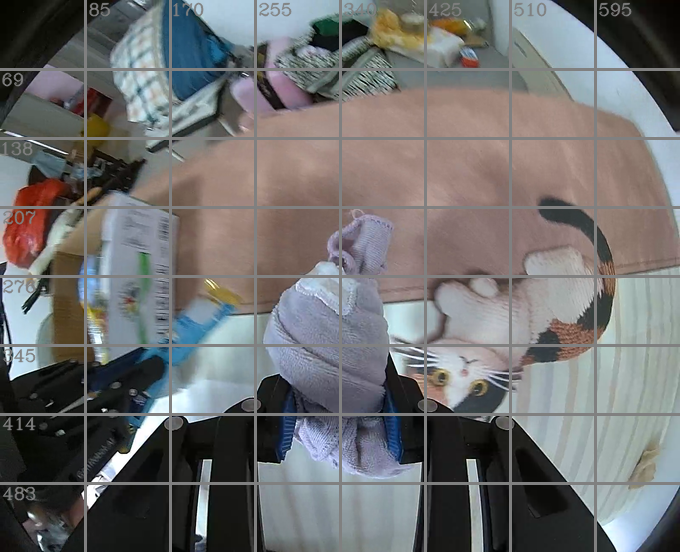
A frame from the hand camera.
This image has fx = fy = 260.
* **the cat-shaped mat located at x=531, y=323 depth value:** 19.0 centimeters
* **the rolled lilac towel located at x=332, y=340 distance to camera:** 8.8 centimeters
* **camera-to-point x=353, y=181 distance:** 24.1 centimeters
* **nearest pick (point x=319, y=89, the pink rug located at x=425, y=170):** the pink rug located at x=425, y=170
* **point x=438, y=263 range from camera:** 21.7 centimeters
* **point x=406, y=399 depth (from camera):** 8.0 centimeters
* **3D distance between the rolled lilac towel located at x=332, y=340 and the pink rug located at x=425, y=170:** 20.7 centimeters
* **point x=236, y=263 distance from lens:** 26.9 centimeters
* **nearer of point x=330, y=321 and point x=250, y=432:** point x=250, y=432
